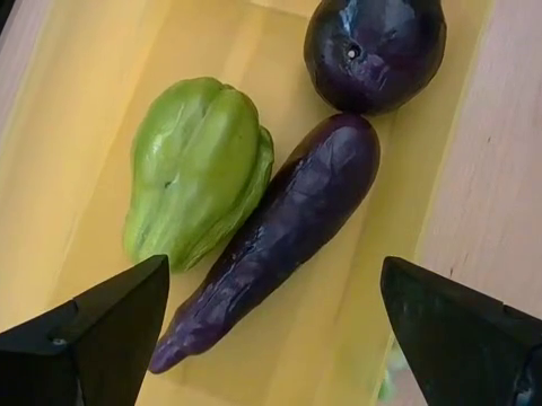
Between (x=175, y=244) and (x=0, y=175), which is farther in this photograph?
(x=0, y=175)

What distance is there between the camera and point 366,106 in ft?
0.611

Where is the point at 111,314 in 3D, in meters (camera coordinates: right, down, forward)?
(-0.030, 0.021, 0.067)

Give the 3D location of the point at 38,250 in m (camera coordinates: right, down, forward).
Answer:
(-0.144, 0.030, 0.216)

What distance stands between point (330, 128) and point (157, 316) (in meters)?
0.128

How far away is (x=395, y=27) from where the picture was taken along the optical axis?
0.547 feet

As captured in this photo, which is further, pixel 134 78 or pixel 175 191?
pixel 134 78

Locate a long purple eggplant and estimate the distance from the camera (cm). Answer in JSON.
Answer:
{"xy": [277, 238], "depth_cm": 18.2}

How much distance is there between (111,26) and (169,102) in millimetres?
103

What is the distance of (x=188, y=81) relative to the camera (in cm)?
17.1

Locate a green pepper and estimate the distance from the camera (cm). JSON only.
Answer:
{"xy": [195, 169], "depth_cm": 16.2}

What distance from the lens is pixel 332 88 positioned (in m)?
0.187

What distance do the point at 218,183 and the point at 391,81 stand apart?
9.3 centimetres

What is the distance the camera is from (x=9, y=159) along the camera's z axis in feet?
0.723

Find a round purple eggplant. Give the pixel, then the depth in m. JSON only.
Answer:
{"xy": [375, 51], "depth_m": 0.170}

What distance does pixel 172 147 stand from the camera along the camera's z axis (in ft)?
0.538

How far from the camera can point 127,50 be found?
0.226 m

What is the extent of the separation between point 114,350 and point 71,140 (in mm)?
192

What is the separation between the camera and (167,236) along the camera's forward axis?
170mm
